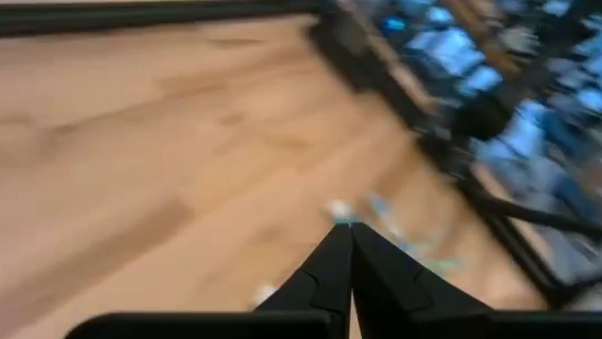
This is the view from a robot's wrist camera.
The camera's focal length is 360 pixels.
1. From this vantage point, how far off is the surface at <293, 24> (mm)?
approximately 624 millimeters
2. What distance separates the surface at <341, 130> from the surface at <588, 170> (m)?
approximately 2.65 meters
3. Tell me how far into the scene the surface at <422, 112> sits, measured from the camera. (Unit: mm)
approximately 706 millimeters
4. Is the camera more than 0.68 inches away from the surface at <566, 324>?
yes
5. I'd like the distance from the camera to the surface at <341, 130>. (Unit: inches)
approximately 22 inches
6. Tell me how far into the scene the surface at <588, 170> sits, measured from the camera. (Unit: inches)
approximately 93 inches
